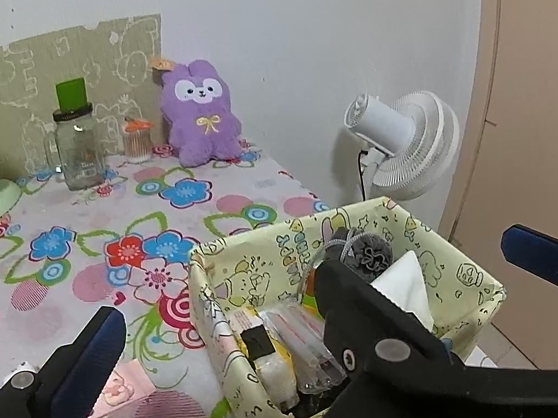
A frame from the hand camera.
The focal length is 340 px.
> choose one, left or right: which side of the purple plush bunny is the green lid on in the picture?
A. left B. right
A.
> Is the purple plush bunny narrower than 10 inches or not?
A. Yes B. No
A.
